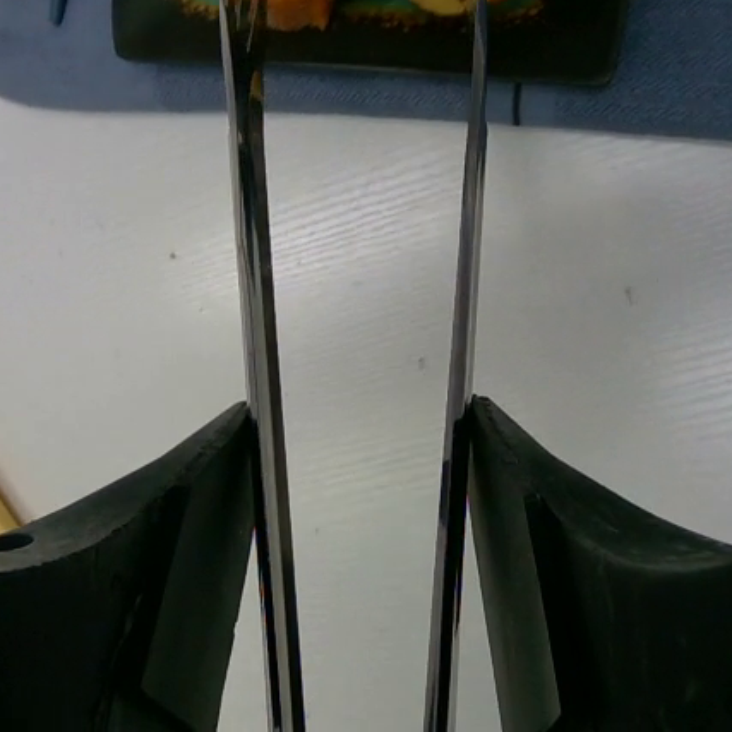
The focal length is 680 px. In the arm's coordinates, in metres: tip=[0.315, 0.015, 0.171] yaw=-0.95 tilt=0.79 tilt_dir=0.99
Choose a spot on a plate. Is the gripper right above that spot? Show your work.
Plate: pixel (558, 30)
Where the gripper would land: (495, 322)
Error right in the image: about 0.026 m
Error up in the image: about 0.107 m
Image right, in the arm's axes = (cos(yaw), sin(yaw)) = (cos(-0.95), sin(-0.95)) = (0.582, -0.813)
Image up, in the arm's axes = (-sin(yaw), cos(yaw)) = (0.813, 0.582)
Move = error right * image right + error up * image up = 0.026 * (0.582, -0.813) + 0.107 * (0.813, 0.582) = (0.102, 0.041) m
New position = tip + move = (0.315, 0.015) + (0.102, 0.041) = (0.417, 0.056) m
Distance to move = sqrt(0.102^2 + 0.041^2) = 0.110 m
Lined up (within 0.02 m)? 0.110 >= 0.02, so no
